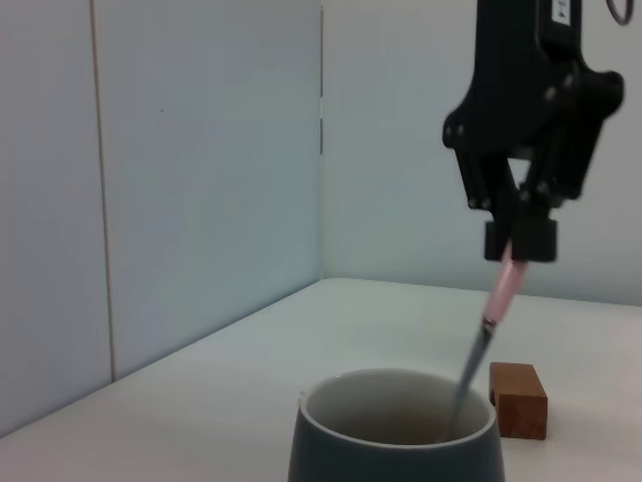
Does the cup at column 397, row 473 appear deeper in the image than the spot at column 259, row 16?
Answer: no
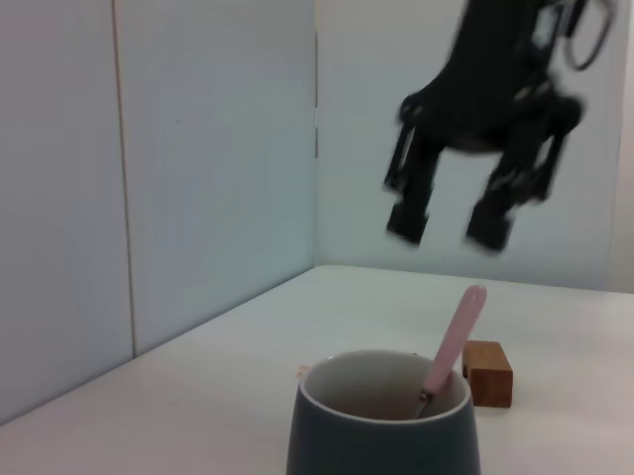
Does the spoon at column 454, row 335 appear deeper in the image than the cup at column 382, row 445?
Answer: yes
